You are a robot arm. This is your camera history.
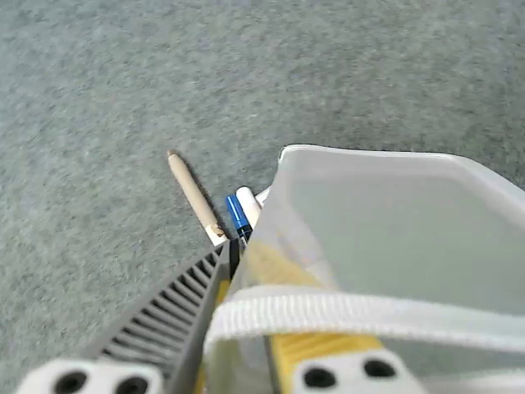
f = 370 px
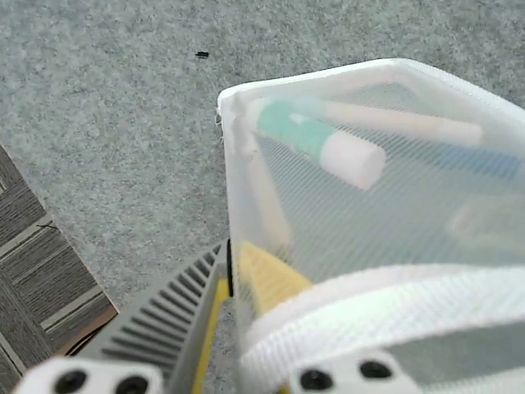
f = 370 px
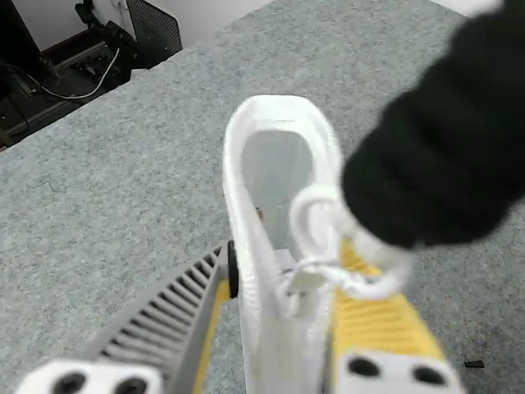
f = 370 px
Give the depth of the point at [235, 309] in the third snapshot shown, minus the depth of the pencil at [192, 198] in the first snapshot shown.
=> 4.4 cm
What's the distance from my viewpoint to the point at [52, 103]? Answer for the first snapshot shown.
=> about 31.0 cm
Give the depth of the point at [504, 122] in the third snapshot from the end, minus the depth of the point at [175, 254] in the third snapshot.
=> -6.0 cm
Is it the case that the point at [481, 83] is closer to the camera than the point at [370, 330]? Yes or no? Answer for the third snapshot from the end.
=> no
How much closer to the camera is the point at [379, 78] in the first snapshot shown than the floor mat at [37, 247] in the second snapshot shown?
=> 83.1 cm
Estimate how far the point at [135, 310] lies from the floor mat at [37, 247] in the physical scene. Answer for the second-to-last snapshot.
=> about 123.6 cm
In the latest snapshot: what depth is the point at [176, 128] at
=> about 44.3 cm
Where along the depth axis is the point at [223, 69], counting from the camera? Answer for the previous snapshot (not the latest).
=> about 23.7 cm
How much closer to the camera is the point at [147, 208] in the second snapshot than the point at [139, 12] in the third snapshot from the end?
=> 8.1 cm
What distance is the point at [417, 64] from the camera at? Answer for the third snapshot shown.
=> about 50.4 cm
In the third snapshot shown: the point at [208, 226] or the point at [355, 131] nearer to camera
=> the point at [208, 226]
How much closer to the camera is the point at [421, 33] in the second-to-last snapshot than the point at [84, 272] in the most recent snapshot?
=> 11.0 cm
